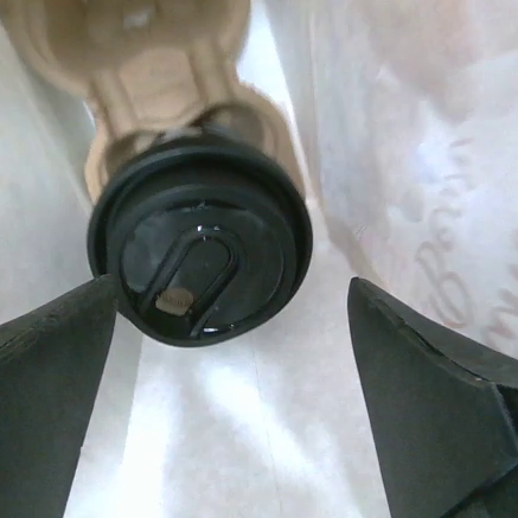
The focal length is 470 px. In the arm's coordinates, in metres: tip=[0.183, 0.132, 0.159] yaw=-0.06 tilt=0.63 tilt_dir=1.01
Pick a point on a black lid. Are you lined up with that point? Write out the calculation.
Black lid: at (202, 224)
Where the gripper would land, going straight down: (196, 242)
Gap right in the image ≈ 0.003 m
Gap up in the image ≈ 0.007 m
Image right, in the arm's axes = (cos(yaw), sin(yaw)) = (cos(-0.06), sin(-0.06)) = (0.998, -0.060)
Image up, in the arm's axes = (-sin(yaw), cos(yaw)) = (0.060, 0.998)
Move = gap right · image right + gap up · image up = 0.003 · (0.998, -0.060) + 0.007 · (0.060, 0.998) = (0.003, 0.007) m
Target = tip + move = (0.183, 0.132) + (0.003, 0.007) = (0.186, 0.139) m
Distance to move = √(0.003² + 0.007²) = 0.008 m
Lined up (within 0.02 m)? 0.008 < 0.02, so yes
